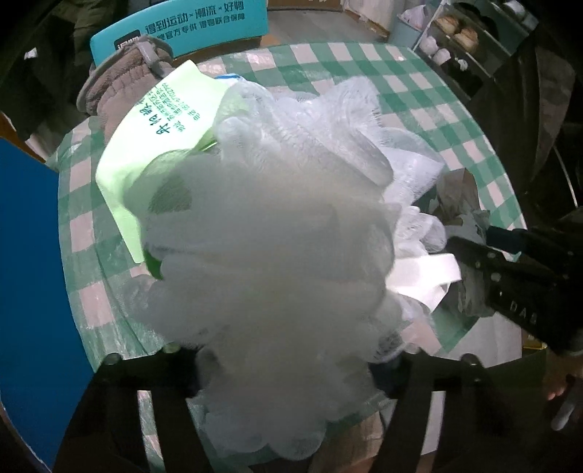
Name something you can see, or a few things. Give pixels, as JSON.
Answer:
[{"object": "blue board", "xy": [28, 276]}, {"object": "big white mesh bath pouf", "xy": [276, 233]}, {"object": "light green packet", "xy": [153, 145]}]

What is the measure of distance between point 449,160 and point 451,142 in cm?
3.4

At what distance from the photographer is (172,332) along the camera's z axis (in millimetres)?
72

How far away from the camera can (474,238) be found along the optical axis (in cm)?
12.4

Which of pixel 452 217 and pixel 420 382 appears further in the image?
pixel 452 217

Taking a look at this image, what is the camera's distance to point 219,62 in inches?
7.19

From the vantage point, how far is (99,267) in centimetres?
13.6

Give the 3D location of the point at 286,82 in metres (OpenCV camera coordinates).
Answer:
(-0.004, -0.182, 0.202)

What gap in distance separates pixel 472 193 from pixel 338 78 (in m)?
0.20

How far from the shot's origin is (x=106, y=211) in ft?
0.49

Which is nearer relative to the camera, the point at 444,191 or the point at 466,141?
the point at 444,191

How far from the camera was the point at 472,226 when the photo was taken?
0.13 meters

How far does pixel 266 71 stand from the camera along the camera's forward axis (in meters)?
0.20

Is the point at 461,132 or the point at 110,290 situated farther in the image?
the point at 461,132

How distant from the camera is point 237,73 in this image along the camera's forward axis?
0.624 feet

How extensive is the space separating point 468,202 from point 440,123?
162 mm

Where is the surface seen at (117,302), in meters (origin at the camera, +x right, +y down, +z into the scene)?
(-0.138, 0.045, 0.135)

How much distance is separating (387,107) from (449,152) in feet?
0.32
